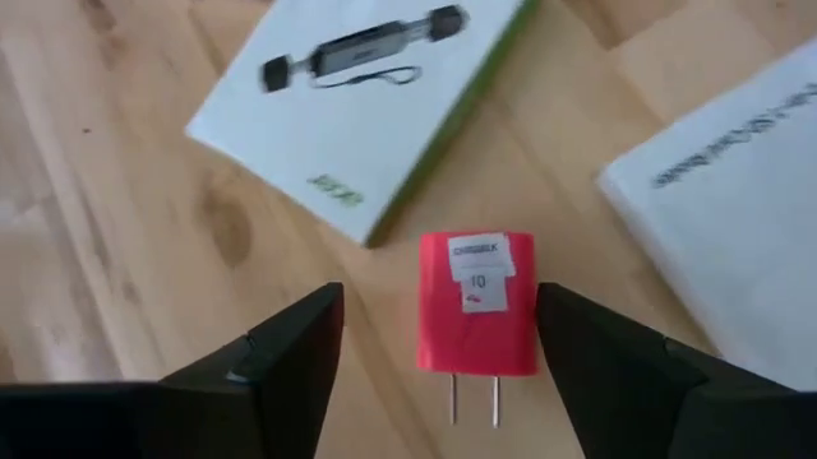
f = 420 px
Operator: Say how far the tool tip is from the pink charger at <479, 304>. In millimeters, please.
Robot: 8
